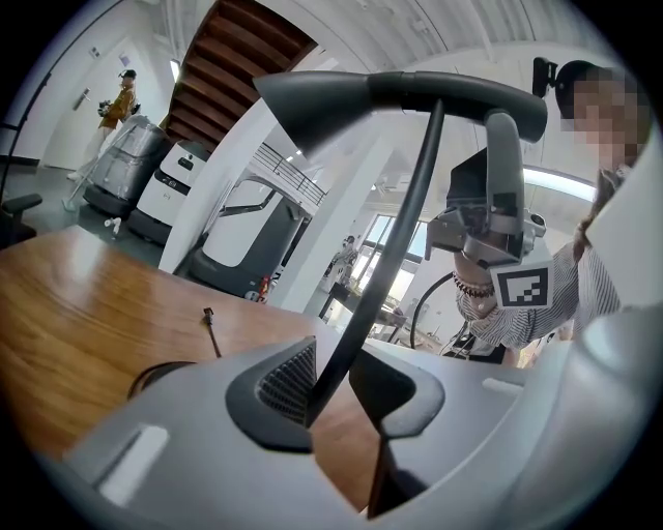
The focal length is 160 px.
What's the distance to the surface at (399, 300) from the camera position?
5.89 meters.
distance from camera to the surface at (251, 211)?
1.19 meters.
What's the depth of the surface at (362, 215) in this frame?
7.84 meters.
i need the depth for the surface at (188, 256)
1.23 meters.
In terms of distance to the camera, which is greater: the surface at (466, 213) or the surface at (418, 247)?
The surface at (418, 247).
